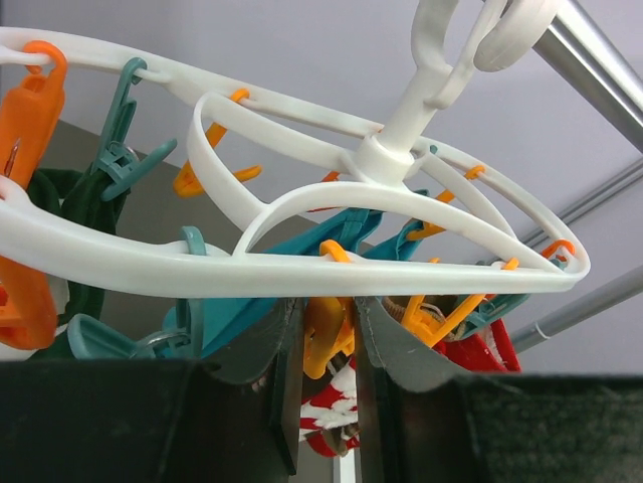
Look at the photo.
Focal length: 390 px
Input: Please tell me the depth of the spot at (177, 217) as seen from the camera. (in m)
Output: Estimated at 0.723m.
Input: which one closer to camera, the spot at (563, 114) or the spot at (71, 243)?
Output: the spot at (71, 243)
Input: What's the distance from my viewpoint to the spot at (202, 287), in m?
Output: 0.104m.
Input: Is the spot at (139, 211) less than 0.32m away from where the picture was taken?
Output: no
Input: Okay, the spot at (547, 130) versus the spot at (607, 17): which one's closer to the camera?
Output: Looks like the spot at (607, 17).
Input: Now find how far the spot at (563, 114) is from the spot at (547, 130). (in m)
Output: Estimated: 0.040m.
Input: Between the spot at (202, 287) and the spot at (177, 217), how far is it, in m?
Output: Roughly 0.668m.
